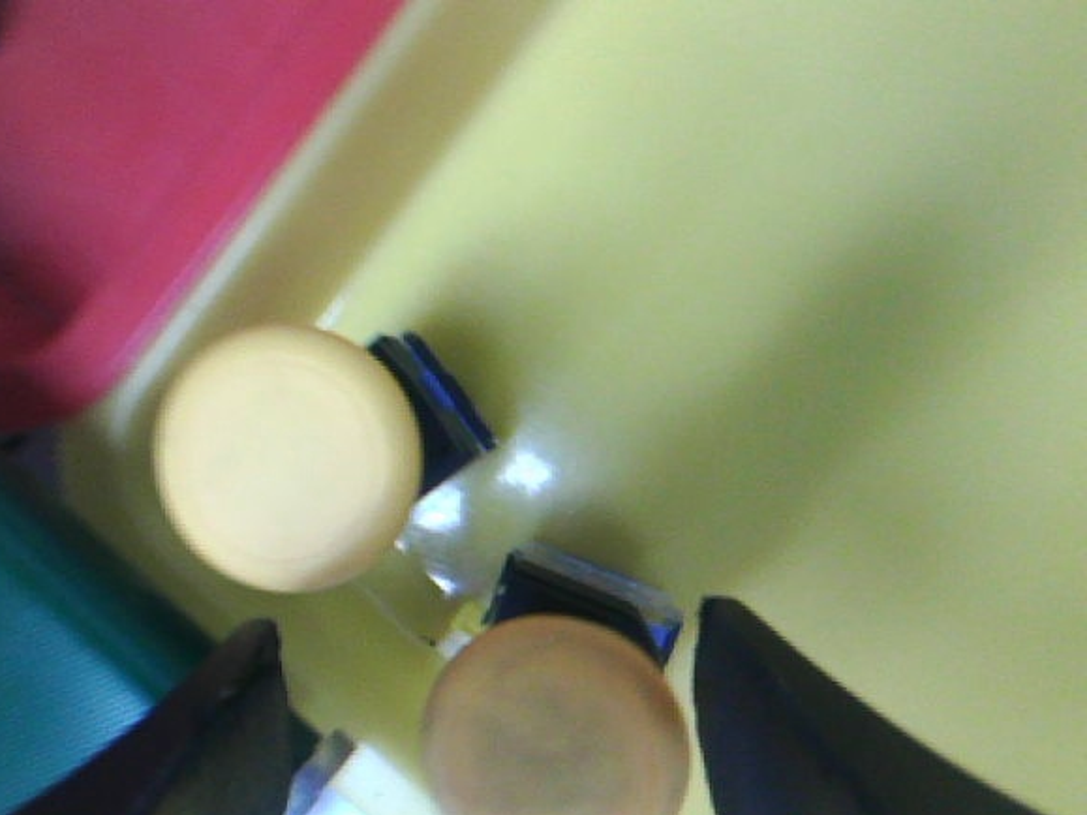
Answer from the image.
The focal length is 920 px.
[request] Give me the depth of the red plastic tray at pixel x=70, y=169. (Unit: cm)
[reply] 21.5 centimeters
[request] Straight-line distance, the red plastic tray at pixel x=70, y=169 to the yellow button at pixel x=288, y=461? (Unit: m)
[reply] 0.124 meters
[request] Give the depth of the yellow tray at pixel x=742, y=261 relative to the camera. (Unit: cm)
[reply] 19.5 centimeters
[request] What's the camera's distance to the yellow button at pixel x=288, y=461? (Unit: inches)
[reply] 5.2 inches
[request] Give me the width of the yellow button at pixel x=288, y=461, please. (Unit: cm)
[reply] 3.9 centimeters
